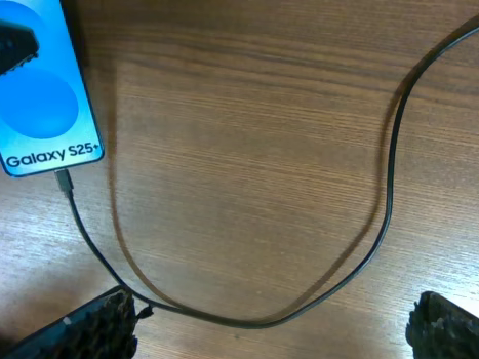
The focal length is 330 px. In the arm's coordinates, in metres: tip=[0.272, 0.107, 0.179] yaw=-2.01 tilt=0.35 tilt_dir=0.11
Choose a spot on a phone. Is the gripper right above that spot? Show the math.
Phone: pixel (33, 102)
Spot straight below the gripper: (321, 196)
Error right in the image ≈ -0.232 m
Error up in the image ≈ 0.077 m
Image right, in the arm's axes = (cos(yaw), sin(yaw)) = (cos(-2.01), sin(-2.01)) = (-0.425, -0.905)
Image up, in the arm's axes = (-sin(yaw), cos(yaw)) = (0.905, -0.425)
Move = error right * image right + error up * image up = -0.232 * (-0.425, -0.905) + 0.077 * (0.905, -0.425) = (0.168, 0.177) m
New position = tip + move = (0.272, 0.107) + (0.168, 0.177) = (0.440, 0.284) m
Distance to move = sqrt(0.168^2 + 0.177^2) = 0.244 m
Lined up (within 0.02 m)? 0.244 >= 0.02, so no
